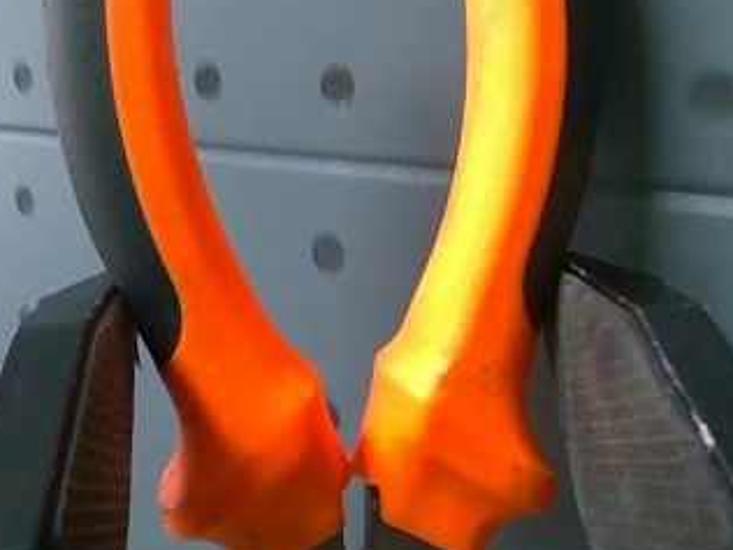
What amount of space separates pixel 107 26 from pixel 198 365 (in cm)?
3.3

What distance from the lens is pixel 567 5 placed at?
0.092 metres

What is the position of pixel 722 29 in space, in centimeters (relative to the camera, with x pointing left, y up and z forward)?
(-3.9, 2.8, 10.5)

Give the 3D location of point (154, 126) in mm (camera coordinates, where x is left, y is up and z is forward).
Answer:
(19, 14, 82)

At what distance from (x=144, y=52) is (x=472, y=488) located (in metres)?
0.051

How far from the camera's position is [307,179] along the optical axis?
0.462ft

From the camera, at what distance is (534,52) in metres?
0.089

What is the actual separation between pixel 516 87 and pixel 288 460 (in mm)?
42

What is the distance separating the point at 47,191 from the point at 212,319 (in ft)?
0.329

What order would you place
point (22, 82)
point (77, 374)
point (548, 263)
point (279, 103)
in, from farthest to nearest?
point (22, 82) > point (279, 103) > point (548, 263) > point (77, 374)

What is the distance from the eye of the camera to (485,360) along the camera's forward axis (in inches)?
3.53

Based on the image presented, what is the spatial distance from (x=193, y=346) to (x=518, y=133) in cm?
3.7

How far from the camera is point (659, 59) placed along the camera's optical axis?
0.109m

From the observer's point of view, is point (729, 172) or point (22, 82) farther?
point (22, 82)

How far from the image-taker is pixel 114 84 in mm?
80

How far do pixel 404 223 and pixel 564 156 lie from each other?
0.139ft

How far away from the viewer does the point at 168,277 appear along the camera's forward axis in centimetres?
8.4

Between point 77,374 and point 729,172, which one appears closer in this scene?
point 77,374

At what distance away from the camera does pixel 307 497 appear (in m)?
0.090

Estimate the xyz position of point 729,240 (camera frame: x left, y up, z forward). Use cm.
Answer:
(-4.1, 0.4, 11.0)

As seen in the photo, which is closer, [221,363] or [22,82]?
[221,363]

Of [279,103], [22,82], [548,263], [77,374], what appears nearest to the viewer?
[77,374]

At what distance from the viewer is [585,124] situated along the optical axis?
0.310 ft
